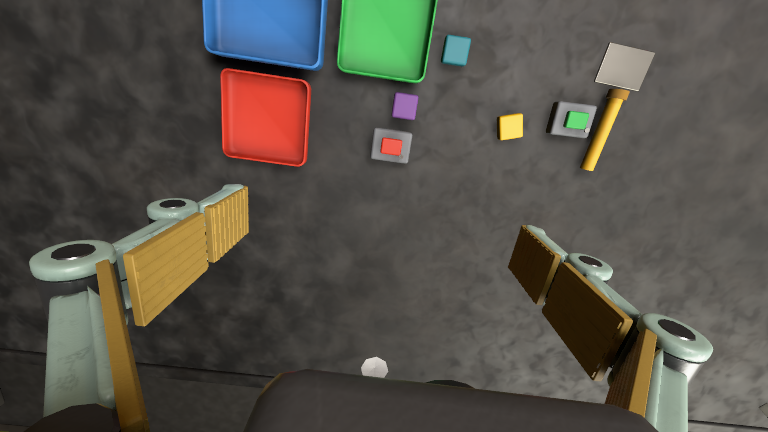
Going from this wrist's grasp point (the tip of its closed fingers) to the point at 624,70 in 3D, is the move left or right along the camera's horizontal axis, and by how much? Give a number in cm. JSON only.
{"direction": "right", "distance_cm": 29.5}

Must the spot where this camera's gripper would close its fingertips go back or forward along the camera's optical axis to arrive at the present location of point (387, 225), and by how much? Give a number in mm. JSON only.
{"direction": "forward", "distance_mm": 244}

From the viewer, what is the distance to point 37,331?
50.6 cm

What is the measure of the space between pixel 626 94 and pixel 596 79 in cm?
3.8

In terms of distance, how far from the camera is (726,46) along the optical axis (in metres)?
0.376

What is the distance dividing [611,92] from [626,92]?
0.049 feet

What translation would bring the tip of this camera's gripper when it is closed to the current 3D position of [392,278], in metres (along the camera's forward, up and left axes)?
(0.272, -0.088, -0.013)

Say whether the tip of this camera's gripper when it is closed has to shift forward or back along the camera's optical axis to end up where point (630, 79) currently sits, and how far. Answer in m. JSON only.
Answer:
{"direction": "forward", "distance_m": 0.179}

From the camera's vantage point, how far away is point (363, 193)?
0.433 metres

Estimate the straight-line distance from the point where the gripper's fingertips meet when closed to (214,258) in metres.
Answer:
0.100

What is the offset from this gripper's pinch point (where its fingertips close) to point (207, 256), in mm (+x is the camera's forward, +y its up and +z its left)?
(-47, -13, 90)

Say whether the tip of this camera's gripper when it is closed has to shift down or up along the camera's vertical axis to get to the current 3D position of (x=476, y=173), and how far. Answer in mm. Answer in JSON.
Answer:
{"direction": "up", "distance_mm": 66}

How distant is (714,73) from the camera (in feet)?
1.265

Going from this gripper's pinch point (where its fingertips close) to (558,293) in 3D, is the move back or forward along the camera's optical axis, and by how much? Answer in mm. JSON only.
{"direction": "back", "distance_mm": 49}

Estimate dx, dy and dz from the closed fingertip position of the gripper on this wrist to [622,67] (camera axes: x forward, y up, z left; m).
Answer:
(0.175, 0.189, -0.292)

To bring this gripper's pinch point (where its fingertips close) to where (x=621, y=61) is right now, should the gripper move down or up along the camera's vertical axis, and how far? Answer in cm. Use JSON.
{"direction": "up", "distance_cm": 19.6}

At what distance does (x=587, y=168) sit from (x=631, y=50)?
14.4cm

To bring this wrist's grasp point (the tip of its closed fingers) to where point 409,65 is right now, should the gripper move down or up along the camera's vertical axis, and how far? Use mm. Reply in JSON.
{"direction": "up", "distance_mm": 191}

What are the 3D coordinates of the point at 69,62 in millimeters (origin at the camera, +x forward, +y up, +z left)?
(378, 187, 383)

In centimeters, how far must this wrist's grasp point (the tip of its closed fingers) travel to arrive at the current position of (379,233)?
24.9
